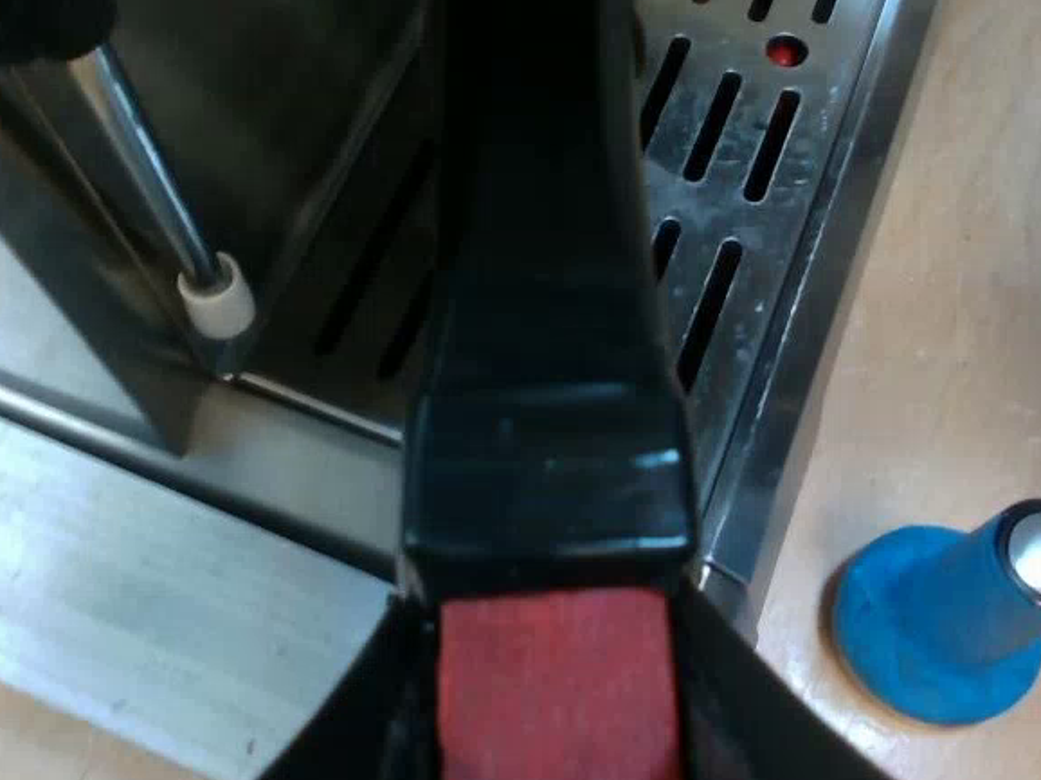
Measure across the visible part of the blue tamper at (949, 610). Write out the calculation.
Real size ≈ 4.9 cm
Edges: (949, 528), (949, 725)
Size in pixels = 725 − 528 = 197 px
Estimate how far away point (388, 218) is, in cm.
26.6
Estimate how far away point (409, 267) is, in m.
0.260
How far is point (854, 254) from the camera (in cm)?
26.8
